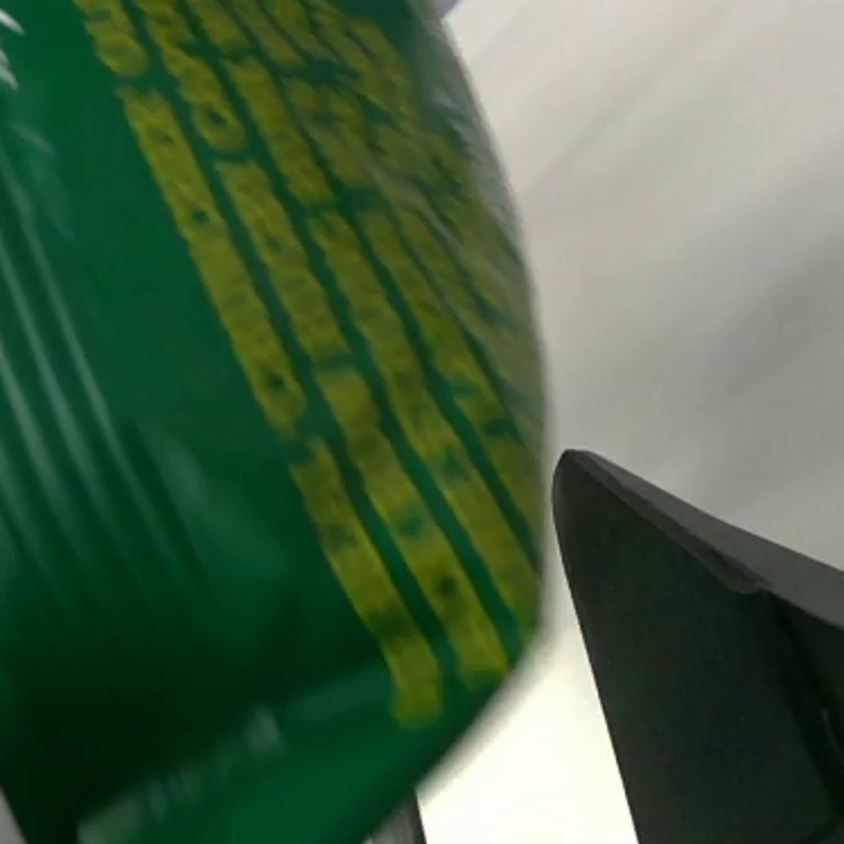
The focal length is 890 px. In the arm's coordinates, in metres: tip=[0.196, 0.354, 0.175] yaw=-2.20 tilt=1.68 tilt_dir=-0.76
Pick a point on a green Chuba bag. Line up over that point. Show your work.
Green Chuba bag: pixel (181, 436)
Where the gripper would land: (790, 766)
Offset right in the picture ≈ 0.038 m (measured parallel to the ground, though from here the point appears left of the landing spot)
Offset up in the picture ≈ -0.051 m (measured parallel to the ground, though from here the point appears above the landing spot)
Picture right, in the arm's axes = (cos(yaw), sin(yaw)) = (cos(-2.20), sin(-2.20)) = (-0.589, -0.808)
Picture up, in the arm's axes = (-sin(yaw), cos(yaw)) = (0.808, -0.589)
Move = offset right * picture right + offset up * picture up = 0.038 * (-0.589, -0.808) + (-0.051) * (0.808, -0.589) = (-0.064, -0.001) m
Goal = tip + move = (0.196, 0.354) + (-0.064, -0.001) = (0.132, 0.353) m
Distance to move = sqrt((-0.064)^2 + (-0.001)^2) = 0.064 m
Lined up before moving (within 0.02 m)? 0.064 >= 0.02, so no
